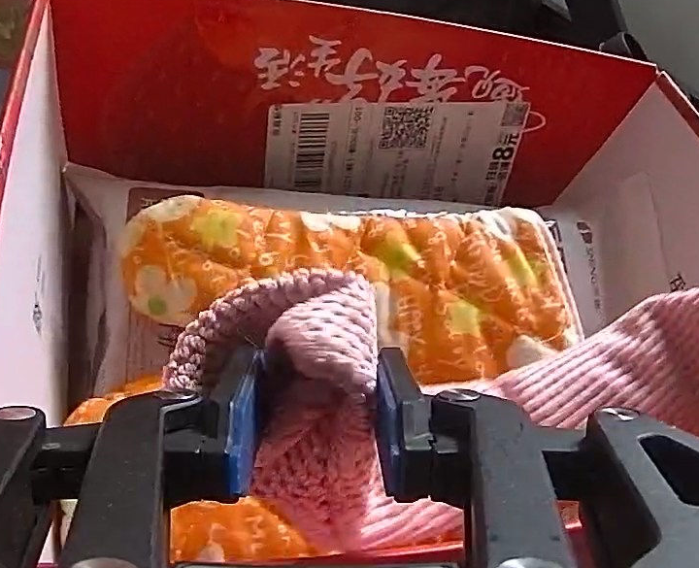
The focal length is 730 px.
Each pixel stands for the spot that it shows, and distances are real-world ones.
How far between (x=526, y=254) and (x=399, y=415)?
18.9cm

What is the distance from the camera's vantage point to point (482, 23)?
41.13 inches

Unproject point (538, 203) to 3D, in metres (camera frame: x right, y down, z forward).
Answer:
(0.107, -0.044, 0.399)

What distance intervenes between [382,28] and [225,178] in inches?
4.03

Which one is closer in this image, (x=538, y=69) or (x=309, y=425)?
(x=309, y=425)

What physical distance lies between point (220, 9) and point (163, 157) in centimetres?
7.8

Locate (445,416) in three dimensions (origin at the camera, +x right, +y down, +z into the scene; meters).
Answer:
(0.015, 0.020, 0.110)

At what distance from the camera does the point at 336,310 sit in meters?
0.137

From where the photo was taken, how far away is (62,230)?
0.272 metres

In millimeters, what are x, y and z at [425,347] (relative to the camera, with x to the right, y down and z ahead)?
(28, 24, 267)

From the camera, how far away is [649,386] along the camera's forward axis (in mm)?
214

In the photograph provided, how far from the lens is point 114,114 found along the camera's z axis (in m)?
0.298

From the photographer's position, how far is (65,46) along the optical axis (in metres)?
0.268

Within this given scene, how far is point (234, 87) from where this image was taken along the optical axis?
0.302 m

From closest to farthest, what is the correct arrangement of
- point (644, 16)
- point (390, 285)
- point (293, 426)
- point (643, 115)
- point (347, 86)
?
point (293, 426), point (390, 285), point (347, 86), point (643, 115), point (644, 16)

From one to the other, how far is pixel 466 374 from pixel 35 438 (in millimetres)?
196

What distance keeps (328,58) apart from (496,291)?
0.122 m

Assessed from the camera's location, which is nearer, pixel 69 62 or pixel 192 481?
pixel 192 481

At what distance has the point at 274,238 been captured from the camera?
261 millimetres

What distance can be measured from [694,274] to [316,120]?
192 mm

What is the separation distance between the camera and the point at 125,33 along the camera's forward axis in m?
0.272

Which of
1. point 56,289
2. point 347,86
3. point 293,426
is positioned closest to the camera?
point 293,426

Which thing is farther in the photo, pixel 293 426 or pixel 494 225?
pixel 494 225
